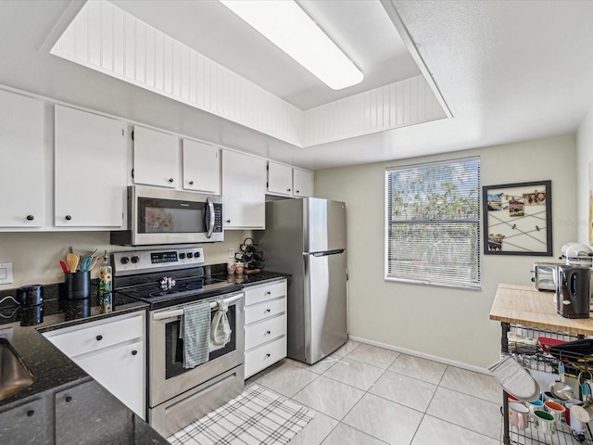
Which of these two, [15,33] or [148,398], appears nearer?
[15,33]

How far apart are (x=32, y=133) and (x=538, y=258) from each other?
12.3 ft

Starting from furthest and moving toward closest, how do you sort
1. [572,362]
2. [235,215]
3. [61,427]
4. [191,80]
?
[235,215], [191,80], [572,362], [61,427]

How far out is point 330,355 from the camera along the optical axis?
3238 millimetres

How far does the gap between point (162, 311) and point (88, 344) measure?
1.36 ft

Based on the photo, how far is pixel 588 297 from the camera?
1.42 meters

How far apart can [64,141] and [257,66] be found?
1270 millimetres

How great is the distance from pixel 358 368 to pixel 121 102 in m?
2.93

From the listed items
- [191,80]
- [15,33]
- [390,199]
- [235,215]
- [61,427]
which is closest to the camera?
[61,427]

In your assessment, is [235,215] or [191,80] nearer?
[191,80]

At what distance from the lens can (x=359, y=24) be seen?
157 centimetres

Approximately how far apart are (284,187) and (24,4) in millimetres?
2589

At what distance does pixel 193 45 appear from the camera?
1.79 metres

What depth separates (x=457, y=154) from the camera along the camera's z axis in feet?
9.89

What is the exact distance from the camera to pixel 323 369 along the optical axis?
2.92m

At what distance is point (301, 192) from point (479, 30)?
269cm

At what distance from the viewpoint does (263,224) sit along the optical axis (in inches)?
125

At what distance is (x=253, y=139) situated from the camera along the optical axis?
2545 mm

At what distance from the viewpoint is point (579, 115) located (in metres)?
2.06

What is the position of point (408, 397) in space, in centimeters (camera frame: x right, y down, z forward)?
(90, 142, 245)

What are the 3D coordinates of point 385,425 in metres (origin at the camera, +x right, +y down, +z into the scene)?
(0.62, 1.41, 2.12)

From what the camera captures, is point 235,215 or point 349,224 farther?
point 349,224

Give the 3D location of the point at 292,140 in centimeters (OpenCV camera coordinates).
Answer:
(-4, -72, 264)
